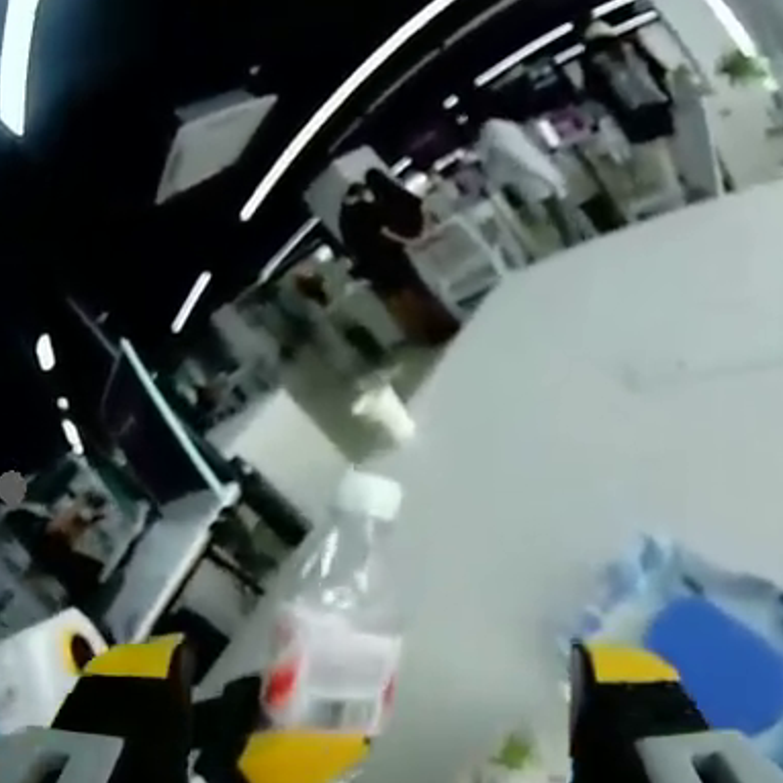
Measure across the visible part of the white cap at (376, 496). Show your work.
Real span ≈ 2.7 cm
Endpoints: (338, 486), (399, 503)
Apparent span = √((399 − 338)² + (503 − 486)²) = 63 px
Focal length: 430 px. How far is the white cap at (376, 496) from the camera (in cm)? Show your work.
Distance = focal length × real span ÷ apparent span = 430 × 2.7 ÷ 63 = 18.4 cm
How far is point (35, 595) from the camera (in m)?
2.935
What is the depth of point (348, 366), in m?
4.796
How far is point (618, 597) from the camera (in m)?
0.244
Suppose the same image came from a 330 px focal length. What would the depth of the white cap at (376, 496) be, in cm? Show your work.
Distance = focal length × real span ÷ apparent span = 330 × 2.7 ÷ 63 = 14.1 cm
